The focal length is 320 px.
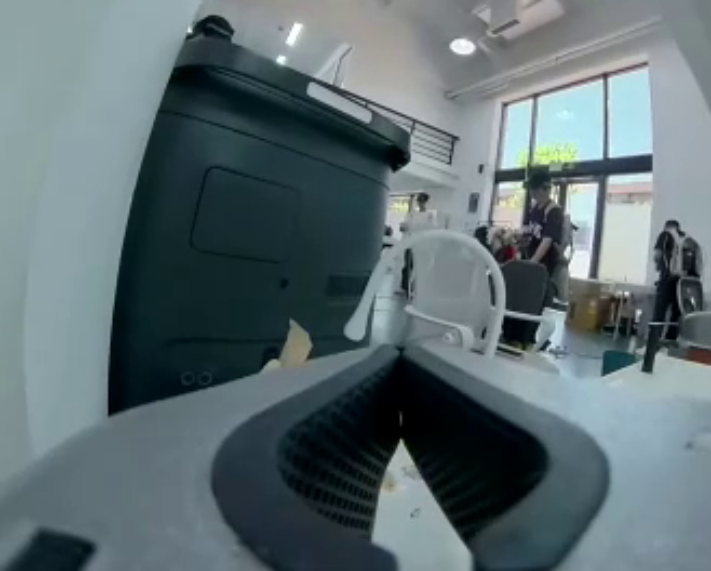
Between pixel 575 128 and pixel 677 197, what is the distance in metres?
2.476

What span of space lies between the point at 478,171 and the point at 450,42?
2.969m

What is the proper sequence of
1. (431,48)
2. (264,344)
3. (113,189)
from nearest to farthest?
(113,189) < (264,344) < (431,48)

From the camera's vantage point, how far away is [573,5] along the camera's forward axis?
11.447 feet

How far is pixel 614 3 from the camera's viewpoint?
3.042m

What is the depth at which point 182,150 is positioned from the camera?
1.364 ft

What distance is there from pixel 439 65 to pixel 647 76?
4.269m

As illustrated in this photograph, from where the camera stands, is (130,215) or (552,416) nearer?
(552,416)

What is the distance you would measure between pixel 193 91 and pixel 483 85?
24.156ft

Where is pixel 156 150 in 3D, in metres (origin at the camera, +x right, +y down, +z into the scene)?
(-0.284, -0.171, 0.401)

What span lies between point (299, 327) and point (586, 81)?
7124mm

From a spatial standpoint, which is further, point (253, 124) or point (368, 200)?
point (368, 200)

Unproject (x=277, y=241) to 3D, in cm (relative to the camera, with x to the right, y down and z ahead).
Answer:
(-12.7, -6.8, 53.0)

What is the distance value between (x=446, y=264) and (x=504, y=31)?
6.107m

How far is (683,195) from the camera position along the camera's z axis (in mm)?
3185

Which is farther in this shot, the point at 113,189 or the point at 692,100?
the point at 692,100

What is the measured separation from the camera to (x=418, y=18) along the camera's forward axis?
4.973m

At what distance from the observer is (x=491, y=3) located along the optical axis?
3999mm

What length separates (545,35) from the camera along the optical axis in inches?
167.61

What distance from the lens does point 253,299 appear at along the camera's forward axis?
1.740 feet

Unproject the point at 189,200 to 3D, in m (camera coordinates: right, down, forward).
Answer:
(-0.239, -0.110, 0.437)

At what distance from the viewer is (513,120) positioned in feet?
20.001

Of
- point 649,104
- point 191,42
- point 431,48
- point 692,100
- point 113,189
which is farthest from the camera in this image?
point 431,48
